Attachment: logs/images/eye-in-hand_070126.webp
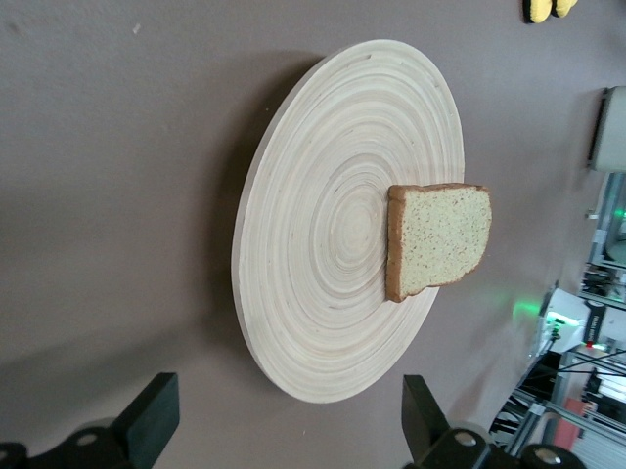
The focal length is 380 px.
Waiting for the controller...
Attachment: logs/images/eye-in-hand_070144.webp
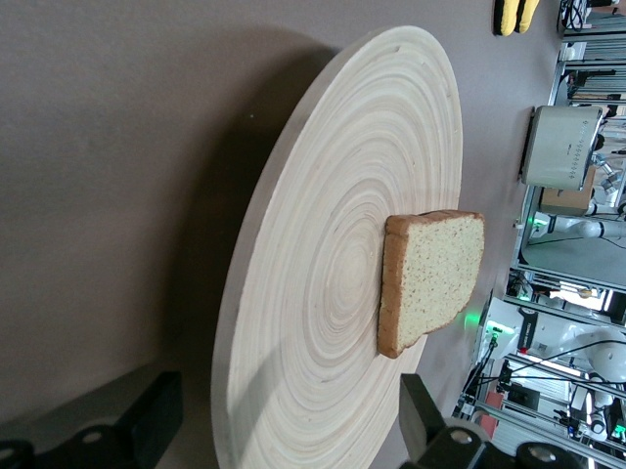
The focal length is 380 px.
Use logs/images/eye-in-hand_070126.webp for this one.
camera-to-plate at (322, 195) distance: 29.7 cm
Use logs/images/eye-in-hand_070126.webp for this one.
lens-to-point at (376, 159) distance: 33.7 cm
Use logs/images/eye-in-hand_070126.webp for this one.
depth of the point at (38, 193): 17.4 cm
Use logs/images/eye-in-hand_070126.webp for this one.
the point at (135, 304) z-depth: 22.0 cm
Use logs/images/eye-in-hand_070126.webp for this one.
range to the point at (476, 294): 66.2 cm
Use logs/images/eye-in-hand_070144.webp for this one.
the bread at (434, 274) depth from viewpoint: 32.3 cm
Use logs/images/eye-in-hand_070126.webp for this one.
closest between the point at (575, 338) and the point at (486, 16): the point at (486, 16)
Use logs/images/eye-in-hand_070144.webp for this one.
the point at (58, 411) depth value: 12.2 cm
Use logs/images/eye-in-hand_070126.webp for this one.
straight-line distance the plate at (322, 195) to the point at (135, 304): 15.3 cm
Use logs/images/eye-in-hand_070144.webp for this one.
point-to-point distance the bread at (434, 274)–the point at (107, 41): 28.1 cm
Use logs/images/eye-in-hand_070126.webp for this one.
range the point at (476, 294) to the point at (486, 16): 42.9 cm
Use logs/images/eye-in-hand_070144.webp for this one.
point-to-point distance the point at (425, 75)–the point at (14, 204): 21.8 cm
